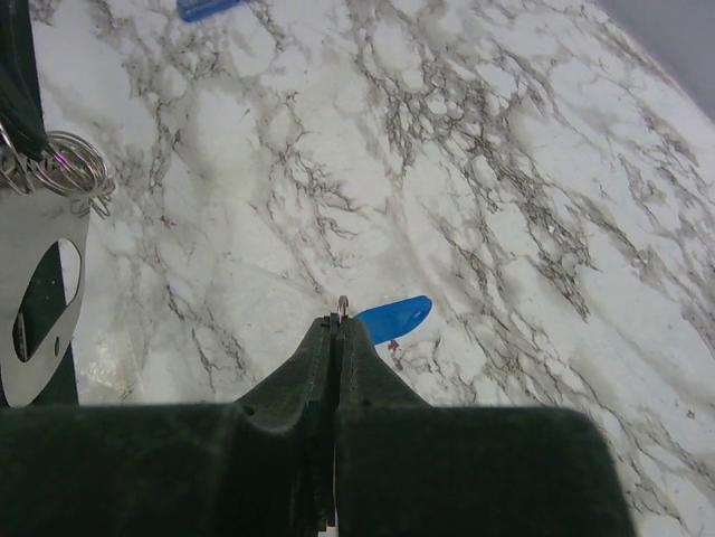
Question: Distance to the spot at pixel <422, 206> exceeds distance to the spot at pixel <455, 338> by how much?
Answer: 5.4 cm.

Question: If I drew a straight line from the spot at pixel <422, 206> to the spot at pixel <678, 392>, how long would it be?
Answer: 25.8 cm.

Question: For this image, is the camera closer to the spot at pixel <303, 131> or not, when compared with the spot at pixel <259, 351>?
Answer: No.

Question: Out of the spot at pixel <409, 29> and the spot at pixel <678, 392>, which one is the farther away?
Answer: The spot at pixel <409, 29>.

